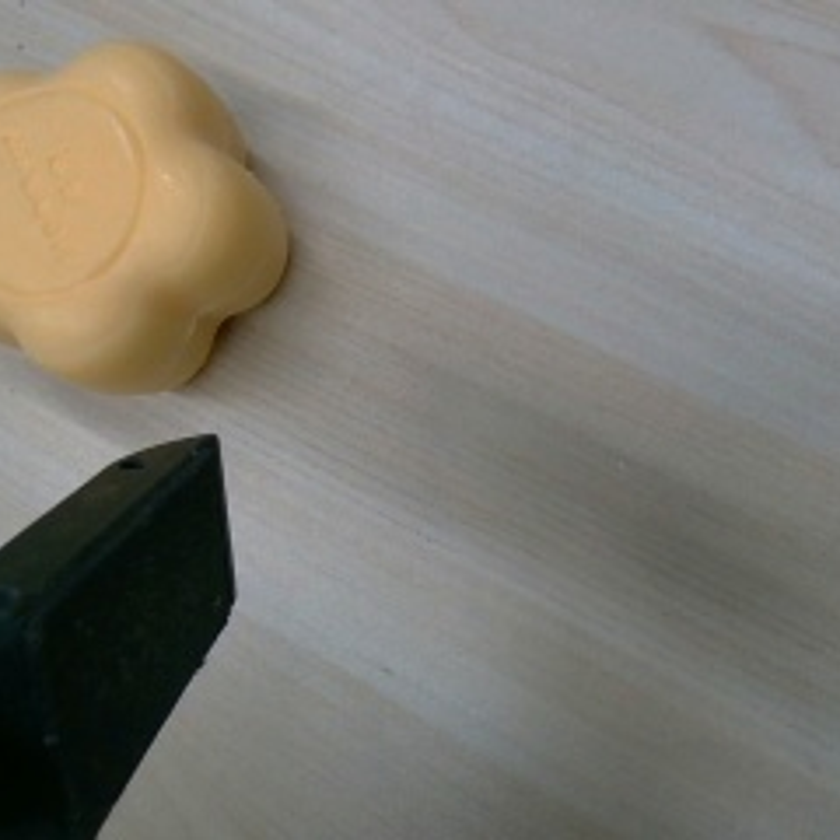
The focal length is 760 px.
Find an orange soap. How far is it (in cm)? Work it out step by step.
Location: (92, 211)
Edges: (30, 356), (182, 65)
Size in the image = √((182 − 30)² + (356 − 65)²) = 328 px
True size ≈ 6.0 cm
Depth = focal length × true size / size in the image = 760 × 6.0 / 328 = 13.9 cm
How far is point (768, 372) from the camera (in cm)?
14.6
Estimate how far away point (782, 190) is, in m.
0.148
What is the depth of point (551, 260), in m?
0.154
